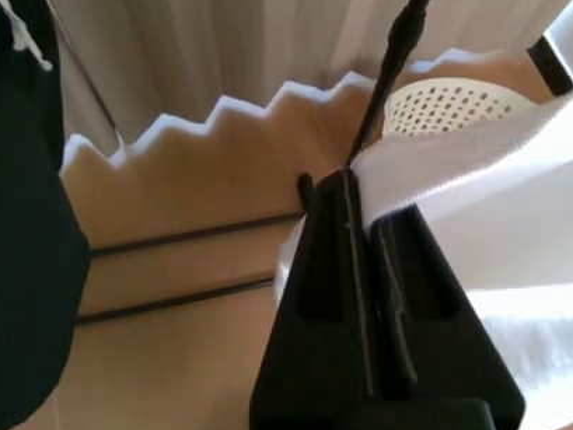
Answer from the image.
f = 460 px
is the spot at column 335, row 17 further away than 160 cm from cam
Nope
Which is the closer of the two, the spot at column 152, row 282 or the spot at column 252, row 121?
It looks like the spot at column 152, row 282 is nearer.
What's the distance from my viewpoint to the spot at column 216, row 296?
Close to 123 cm.
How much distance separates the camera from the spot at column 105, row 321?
Maybe 120 cm.
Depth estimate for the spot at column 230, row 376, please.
Maybe 115 cm.
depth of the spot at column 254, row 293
I'd estimate 124 cm.
